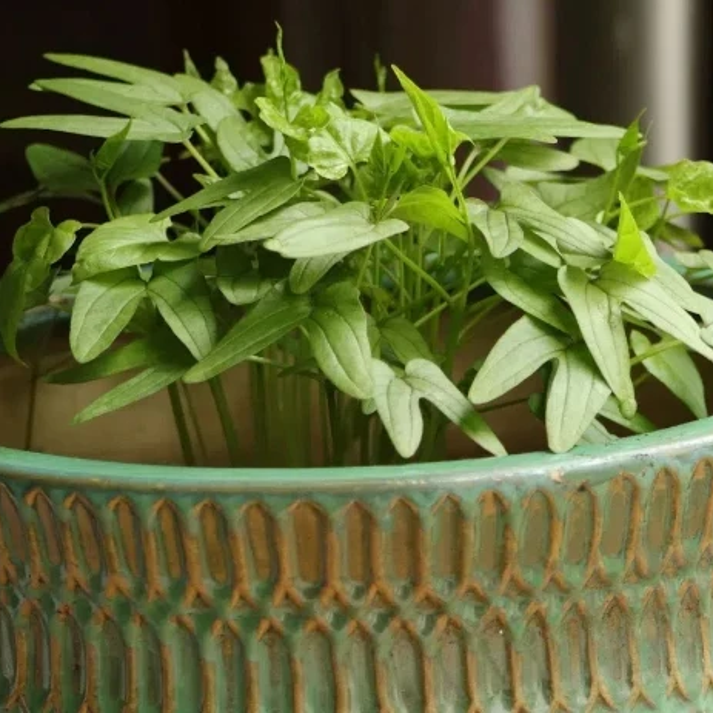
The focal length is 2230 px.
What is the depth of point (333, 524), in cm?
55.5
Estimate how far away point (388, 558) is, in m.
0.560
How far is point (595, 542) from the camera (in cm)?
57.1
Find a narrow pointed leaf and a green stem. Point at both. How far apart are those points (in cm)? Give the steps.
Narrow pointed leaf: pixel (102, 127), depth ≈ 63.7 cm
Green stem: pixel (34, 382), depth ≈ 69.0 cm
Offset across the image ≈ 8.2 cm
Depth offset = 69.0 − 63.7 = 5.3 cm
Distance = √(offset across the image² + depth offset²) = √(8.2² + 5.3²) = 9.8 cm
